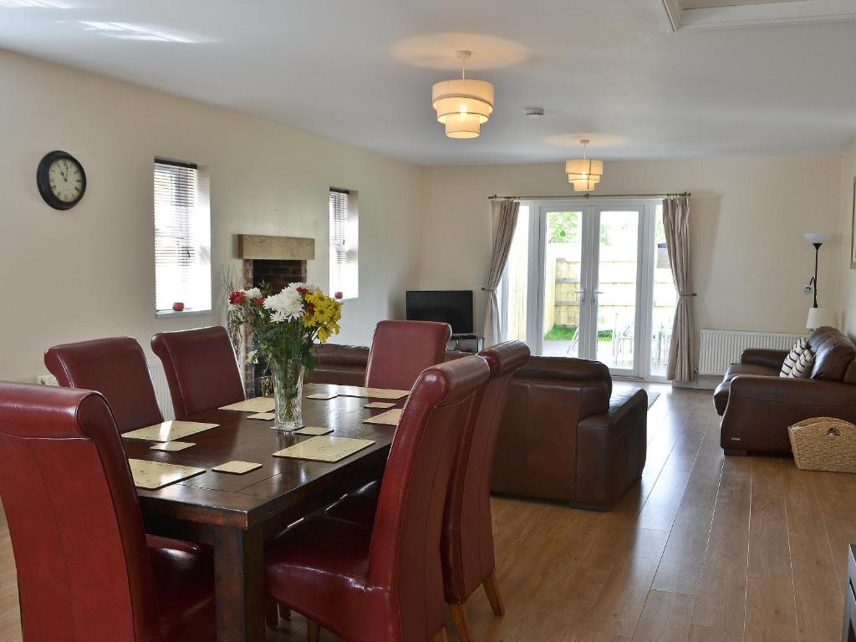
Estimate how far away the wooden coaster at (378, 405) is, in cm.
332.6
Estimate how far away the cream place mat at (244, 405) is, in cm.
331.4
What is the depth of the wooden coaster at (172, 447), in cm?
261.1
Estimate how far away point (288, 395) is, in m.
2.852
